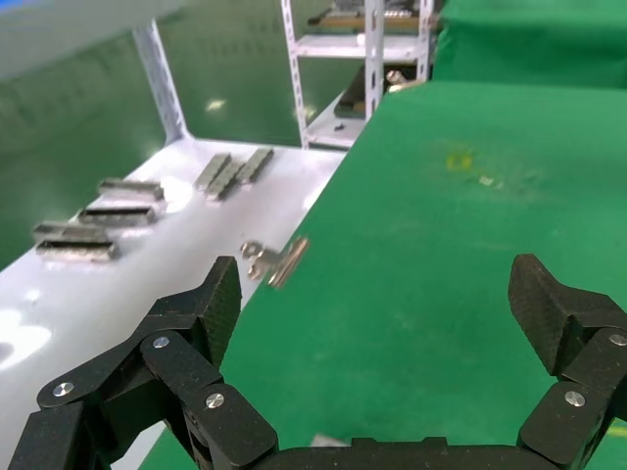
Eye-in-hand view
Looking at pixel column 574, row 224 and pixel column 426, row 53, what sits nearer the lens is pixel column 574, row 224.
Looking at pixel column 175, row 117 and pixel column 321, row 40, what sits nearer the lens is pixel column 175, row 117.
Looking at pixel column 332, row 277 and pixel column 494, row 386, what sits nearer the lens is pixel column 494, row 386.
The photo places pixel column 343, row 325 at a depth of thirty-seven centimetres.
